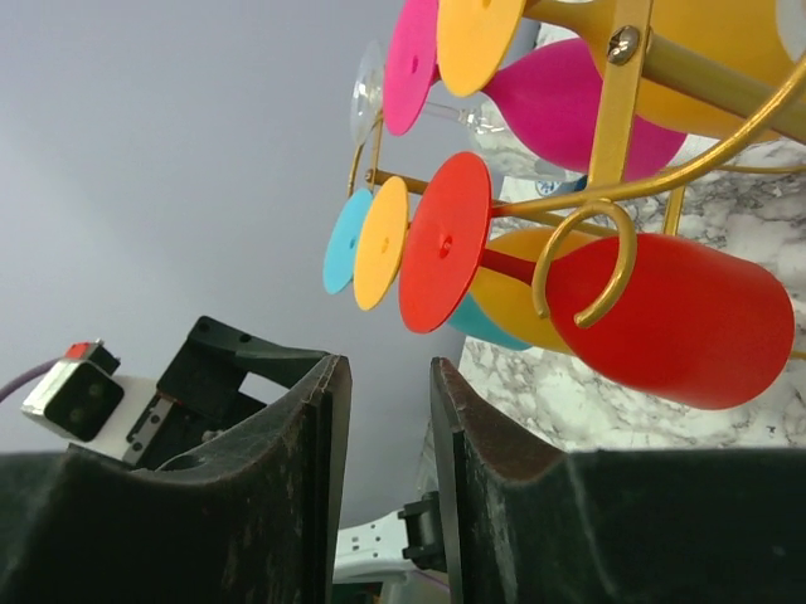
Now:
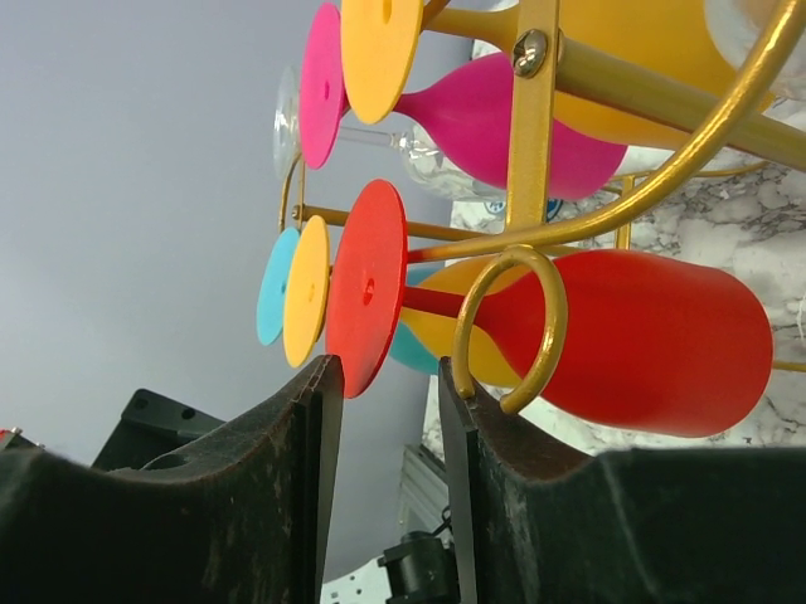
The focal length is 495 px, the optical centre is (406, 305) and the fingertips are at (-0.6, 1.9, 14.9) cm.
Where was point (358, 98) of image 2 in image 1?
[449, 73]
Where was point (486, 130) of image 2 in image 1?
[557, 112]
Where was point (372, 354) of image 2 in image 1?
[448, 299]
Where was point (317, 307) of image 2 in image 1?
[394, 258]
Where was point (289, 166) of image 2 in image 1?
[366, 133]
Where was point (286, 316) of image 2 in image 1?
[357, 266]
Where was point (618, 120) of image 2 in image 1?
[687, 103]
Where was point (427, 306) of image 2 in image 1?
[493, 265]
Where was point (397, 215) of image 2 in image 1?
[482, 181]
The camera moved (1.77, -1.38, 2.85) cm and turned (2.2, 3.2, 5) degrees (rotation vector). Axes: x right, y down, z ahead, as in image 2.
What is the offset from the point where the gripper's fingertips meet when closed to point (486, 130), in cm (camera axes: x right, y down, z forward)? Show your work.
In image 1: (557, 112)
Lens distortion: small
Without the rotation = (557, 112) rotated by (-2.2, -3.2, -5) degrees = (509, 125)
Parallax in x = 509 - 486 = 23 px
Pixels from centre = 509 - 406 = 103 px
Depth = (focal length * move right - pixels from centre * move ahead) / parallax = (495 * 1.77 - 103 * 2.85) / 23 = (876.15 - 293.55) / 23 = 582.6 / 23 = 25.3 cm
Right of the camera = (x - centre x) * depth / focal length = (486 - 406) * 25.3 / 495 = 4.1 cm
Down from the camera = (y - centre y) * depth / focal length = (130 - 305) * 25.3 / 495 = -8.9 cm
From the fingertips = (right, down, depth) - fingertips = (4.1, -8.9, 25.3) - (-0.6, 1.9, 14.9) = (4.7, -10.8, 10.4) cm
Between the fingers? no
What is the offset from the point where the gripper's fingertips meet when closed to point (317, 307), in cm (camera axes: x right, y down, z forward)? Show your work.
In image 1: (394, 258)
Lens distortion: small
Without the rotation = (394, 258) rotated by (-2.2, -3.2, -5) degrees = (363, 279)
Parallax in x = 363 - 317 = 46 px
Pixels from centre = 363 - 406 = -43 px
Depth = (focal length * move right - pixels from centre * move ahead) / parallax = (495 * 1.77 - (-43) * 2.85) / 46 = (876.15 - (-122.55)) / 46 = 998.7 / 46 = 21.7 cm
Right of the camera = (x - centre x) * depth / focal length = (317 - 406) * 21.7 / 495 = -3.9 cm
Down from the camera = (y - centre y) * depth / focal length = (307 - 305) * 21.7 / 495 = 0.1 cm
From the fingertips = (right, down, depth) - fingertips = (-3.9, 0.1, 21.7) - (-0.6, 1.9, 14.9) = (-3.3, -1.8, 6.8) cm
Between the fingers? no
